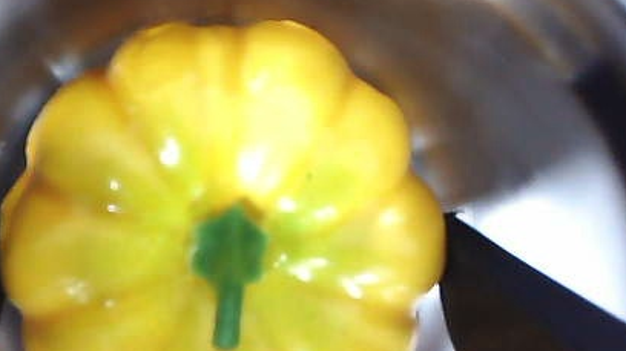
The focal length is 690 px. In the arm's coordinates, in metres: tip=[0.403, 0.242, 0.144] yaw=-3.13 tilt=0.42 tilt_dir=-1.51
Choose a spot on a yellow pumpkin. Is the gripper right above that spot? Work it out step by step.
Yellow pumpkin: pixel (223, 218)
Spot straight below the gripper: (224, 242)
Error right in the picture ≈ 0.000 m
Error up in the picture ≈ 0.008 m
Picture right, in the arm's axes = (cos(yaw), sin(yaw)) = (cos(-3.13), sin(-3.13)) = (-1.000, -0.012)
Picture up, in the arm's axes = (-sin(yaw), cos(yaw)) = (0.012, -1.000)
Move = error right · picture right + error up · picture up = 0.000 · (-1.000, -0.012) + 0.008 · (0.012, -1.000) = (0.000, -0.008) m
New position = tip + move = (0.403, 0.242) + (0.000, -0.008) = (0.403, 0.234) m
Distance to move = √(0.000² + (-0.008)²) = 0.008 m
Lined up (within 0.02 m)? 0.008 < 0.02, so yes
